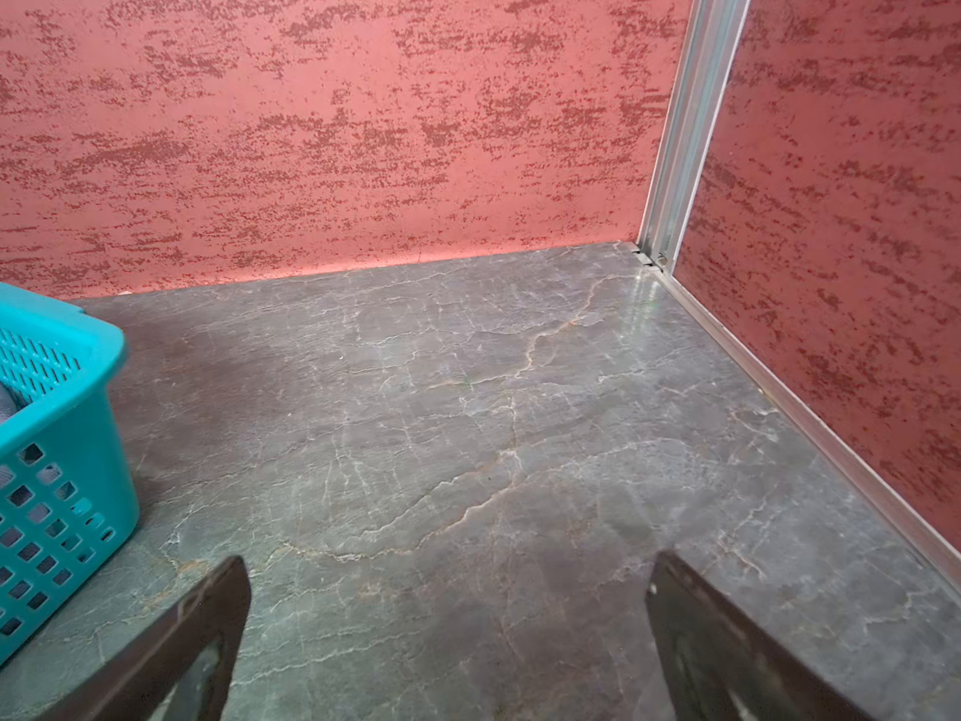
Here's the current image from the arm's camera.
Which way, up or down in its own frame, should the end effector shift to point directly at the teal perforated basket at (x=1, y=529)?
Down
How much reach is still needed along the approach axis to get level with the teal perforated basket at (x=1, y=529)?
5.3 centimeters
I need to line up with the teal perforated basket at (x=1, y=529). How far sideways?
Left 18.0 centimeters
